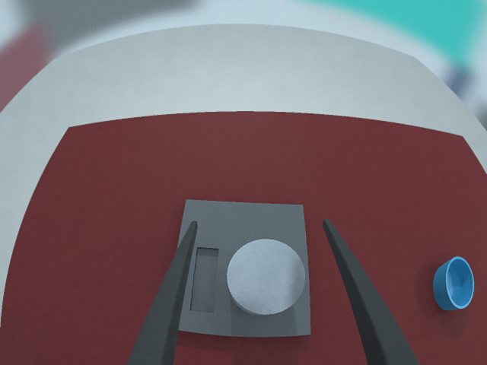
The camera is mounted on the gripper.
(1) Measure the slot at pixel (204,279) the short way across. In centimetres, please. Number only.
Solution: 1.9
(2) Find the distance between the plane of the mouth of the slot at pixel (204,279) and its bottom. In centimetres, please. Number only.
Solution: 0.4
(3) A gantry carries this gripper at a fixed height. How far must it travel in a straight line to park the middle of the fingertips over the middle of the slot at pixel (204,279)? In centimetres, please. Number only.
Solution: 4.3
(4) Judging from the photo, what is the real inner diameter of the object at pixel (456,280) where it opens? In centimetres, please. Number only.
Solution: 5.5
